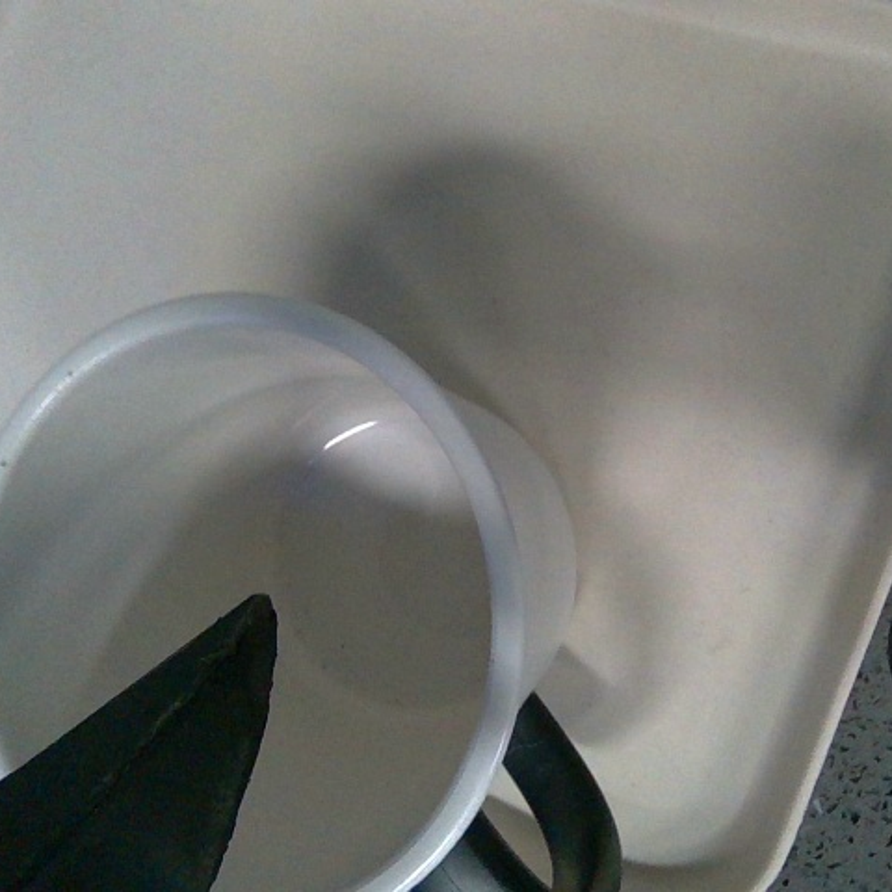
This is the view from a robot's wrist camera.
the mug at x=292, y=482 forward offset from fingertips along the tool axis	8.0 centimeters.
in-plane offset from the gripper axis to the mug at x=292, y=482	Left: 6.5 centimeters, down: 2.8 centimeters.
